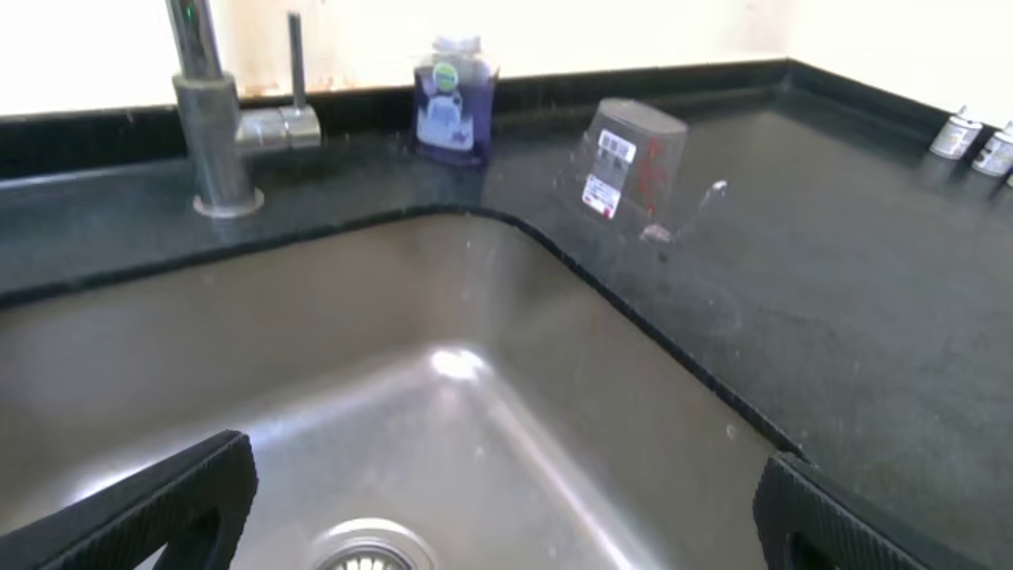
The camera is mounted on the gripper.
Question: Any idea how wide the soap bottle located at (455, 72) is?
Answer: about 73 mm

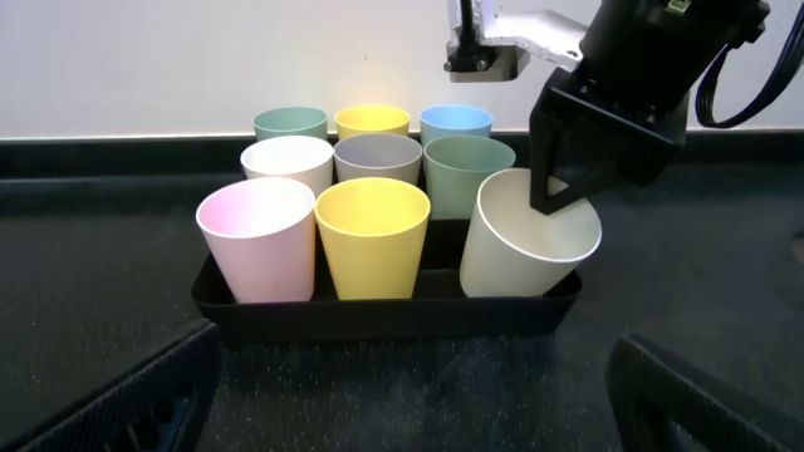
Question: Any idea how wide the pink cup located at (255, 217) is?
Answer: about 62 mm

